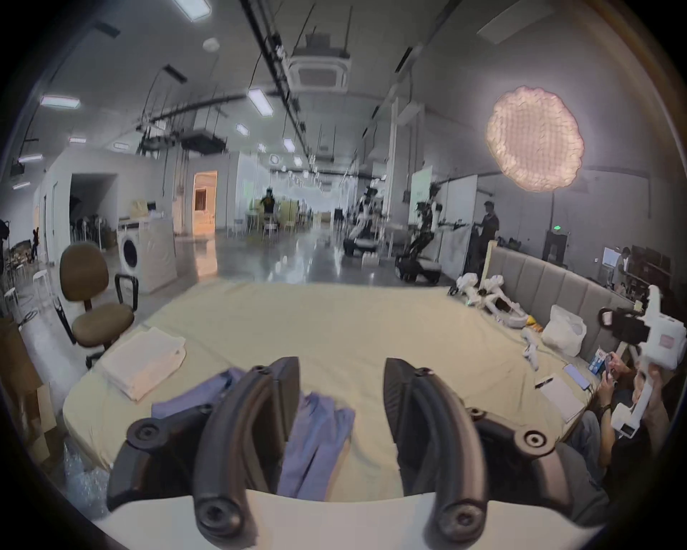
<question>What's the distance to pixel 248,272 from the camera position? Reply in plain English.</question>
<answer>Pixel 248,272 lies at roughly 274 centimetres from the camera.</answer>
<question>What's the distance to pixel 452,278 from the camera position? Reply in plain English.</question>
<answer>Pixel 452,278 lies at roughly 309 centimetres from the camera.</answer>
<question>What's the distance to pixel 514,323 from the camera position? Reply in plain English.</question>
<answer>Pixel 514,323 lies at roughly 78 centimetres from the camera.</answer>
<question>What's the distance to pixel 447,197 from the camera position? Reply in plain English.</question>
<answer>Pixel 447,197 lies at roughly 329 centimetres from the camera.</answer>
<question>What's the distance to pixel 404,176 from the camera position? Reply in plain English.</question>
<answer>Pixel 404,176 lies at roughly 556 centimetres from the camera.</answer>
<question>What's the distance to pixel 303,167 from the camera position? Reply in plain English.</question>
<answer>Pixel 303,167 lies at roughly 669 centimetres from the camera.</answer>
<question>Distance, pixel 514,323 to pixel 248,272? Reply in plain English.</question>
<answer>The estimated distance from pixel 248,272 to pixel 514,323 is 300 centimetres.</answer>
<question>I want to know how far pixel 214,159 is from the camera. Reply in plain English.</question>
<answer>Relative to the camera, pixel 214,159 sits at a depth of 528 centimetres.</answer>
